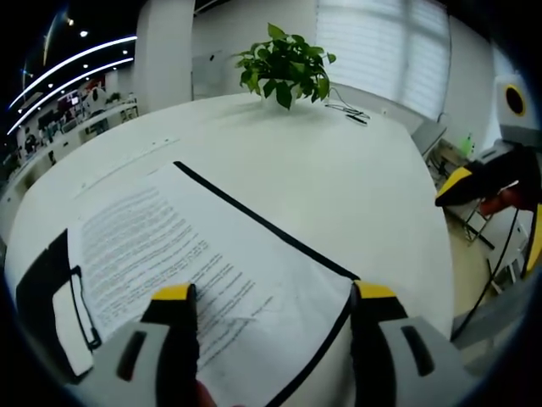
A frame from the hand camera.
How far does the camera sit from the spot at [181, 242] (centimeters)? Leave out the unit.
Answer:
14.6
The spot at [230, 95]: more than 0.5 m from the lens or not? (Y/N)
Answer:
Y
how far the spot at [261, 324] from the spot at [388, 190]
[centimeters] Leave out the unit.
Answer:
28.1
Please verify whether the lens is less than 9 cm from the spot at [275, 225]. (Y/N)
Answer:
N
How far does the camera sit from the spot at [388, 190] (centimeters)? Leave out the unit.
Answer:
26.1
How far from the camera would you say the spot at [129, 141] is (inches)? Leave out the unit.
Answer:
14.6
